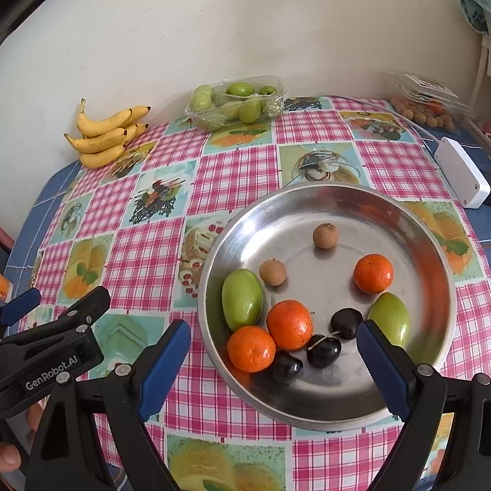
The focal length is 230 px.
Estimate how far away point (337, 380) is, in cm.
17.4
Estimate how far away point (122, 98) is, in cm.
36.8
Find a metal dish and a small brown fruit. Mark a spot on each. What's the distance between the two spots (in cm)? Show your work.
Metal dish: pixel (334, 397), depth ~ 16.3 cm
Small brown fruit: pixel (326, 234), depth ~ 21.7 cm
Gap in the image plane ~ 13.9 cm
Depth gap = 21.7 - 16.3 = 5.4 cm
Straight-line distance = sqrt(gap in the image plane**2 + depth gap**2) = sqrt(13.9**2 + 5.4**2) = 14.9 cm
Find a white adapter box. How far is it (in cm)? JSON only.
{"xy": [456, 171], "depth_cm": 23.8}
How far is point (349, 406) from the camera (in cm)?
15.1
